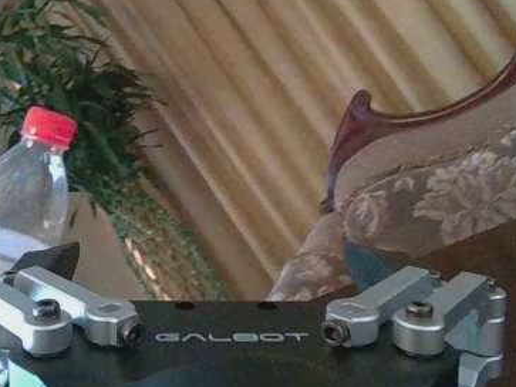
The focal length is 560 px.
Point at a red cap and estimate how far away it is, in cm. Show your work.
Position in the image: (47, 127)
Edges: (24, 120), (74, 134)
Apparent size = √((74 - 24)² + (134 - 120)²) = 52 px
Actual size ≈ 3.2 cm
Distance = focal length × actual size / apparent size = 560 × 3.2 / 52 = 34.5 cm
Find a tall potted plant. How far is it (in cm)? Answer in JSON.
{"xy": [26, 56], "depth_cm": 241.2}
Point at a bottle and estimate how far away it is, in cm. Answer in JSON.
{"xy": [13, 212], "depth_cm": 33.2}
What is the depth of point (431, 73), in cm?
217.8
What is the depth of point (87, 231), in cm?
309.5
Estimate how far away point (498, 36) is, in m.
2.02
